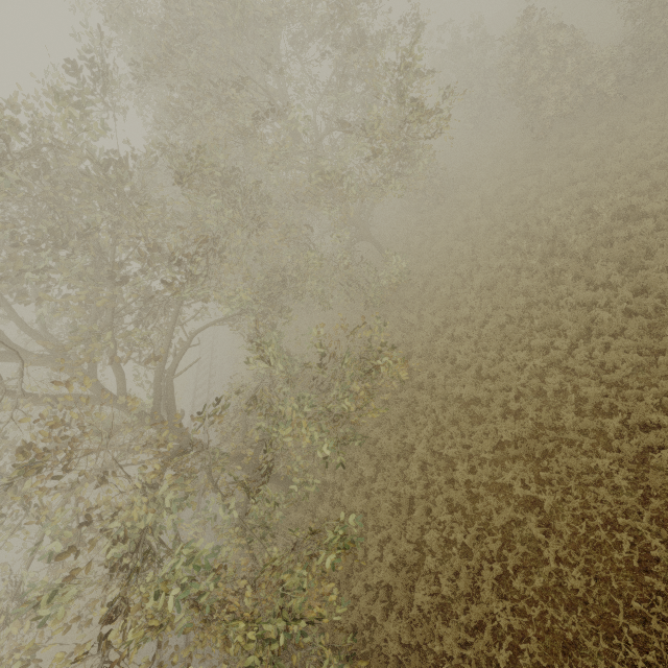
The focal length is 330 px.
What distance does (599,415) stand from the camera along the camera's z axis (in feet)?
31.4

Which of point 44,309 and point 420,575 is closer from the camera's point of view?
point 44,309

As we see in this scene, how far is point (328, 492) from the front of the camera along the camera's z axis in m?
13.4

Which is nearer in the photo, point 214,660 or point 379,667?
point 379,667

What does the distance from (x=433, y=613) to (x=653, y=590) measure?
494cm

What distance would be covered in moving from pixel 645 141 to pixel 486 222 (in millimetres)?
6532

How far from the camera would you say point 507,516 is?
9289 millimetres

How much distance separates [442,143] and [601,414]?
23.2 m

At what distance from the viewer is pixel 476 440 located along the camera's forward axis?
11219 mm

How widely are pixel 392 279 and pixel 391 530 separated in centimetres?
991

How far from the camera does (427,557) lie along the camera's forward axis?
31.7ft

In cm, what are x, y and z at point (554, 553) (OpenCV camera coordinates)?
(555, 552, 840)

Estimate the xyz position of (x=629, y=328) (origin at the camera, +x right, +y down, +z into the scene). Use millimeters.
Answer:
(8970, -174, 10125)

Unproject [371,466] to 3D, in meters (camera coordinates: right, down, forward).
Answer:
(1.42, 5.07, 12.84)

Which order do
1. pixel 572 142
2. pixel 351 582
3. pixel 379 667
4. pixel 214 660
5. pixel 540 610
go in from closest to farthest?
pixel 540 610 < pixel 379 667 < pixel 351 582 < pixel 214 660 < pixel 572 142

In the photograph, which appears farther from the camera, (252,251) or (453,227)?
(453,227)

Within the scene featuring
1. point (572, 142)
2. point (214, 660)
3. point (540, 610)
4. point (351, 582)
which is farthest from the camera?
point (572, 142)

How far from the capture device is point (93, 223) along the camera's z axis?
736 centimetres

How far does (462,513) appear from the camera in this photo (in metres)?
10.2

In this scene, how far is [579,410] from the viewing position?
995 cm

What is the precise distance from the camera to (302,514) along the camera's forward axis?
1347 cm

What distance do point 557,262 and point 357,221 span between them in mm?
9518

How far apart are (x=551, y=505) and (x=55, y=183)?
14.8 meters
